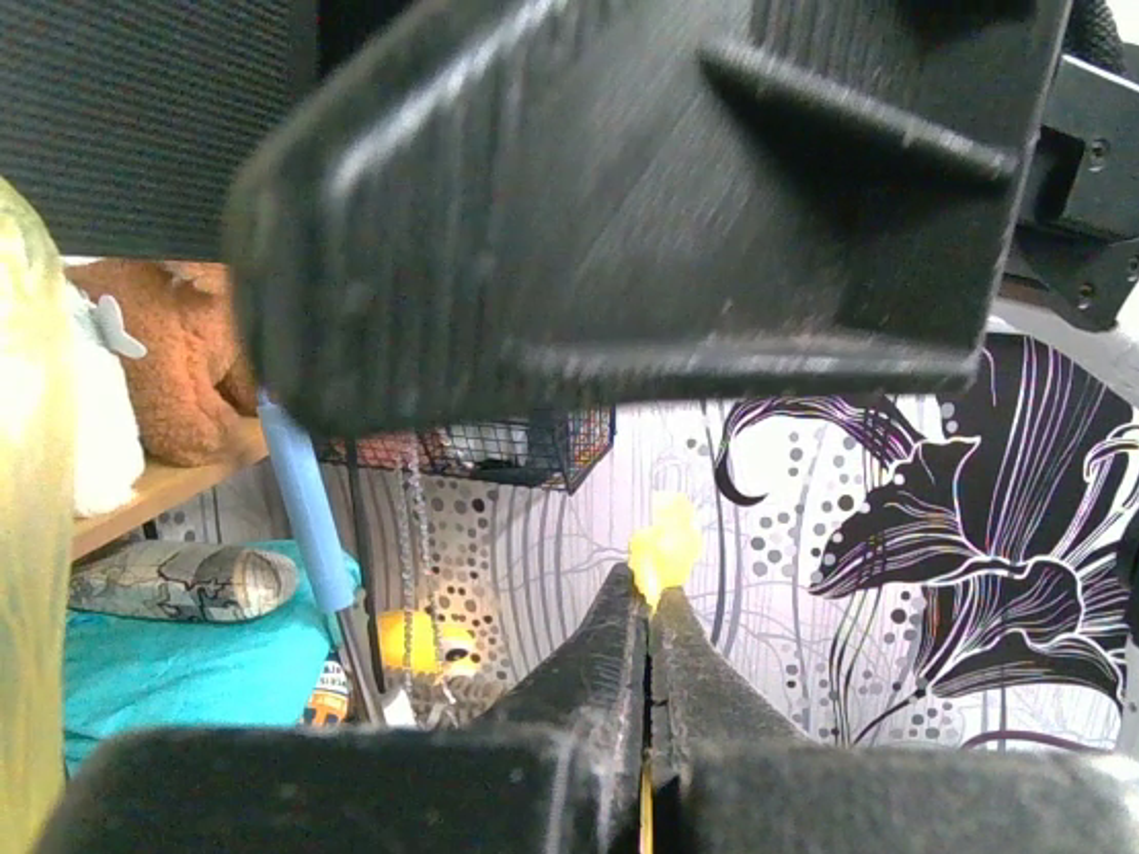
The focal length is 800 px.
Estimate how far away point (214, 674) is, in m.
0.47
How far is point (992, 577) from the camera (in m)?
0.75
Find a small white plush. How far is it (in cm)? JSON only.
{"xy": [107, 446], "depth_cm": 41.5}
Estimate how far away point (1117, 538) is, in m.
0.71
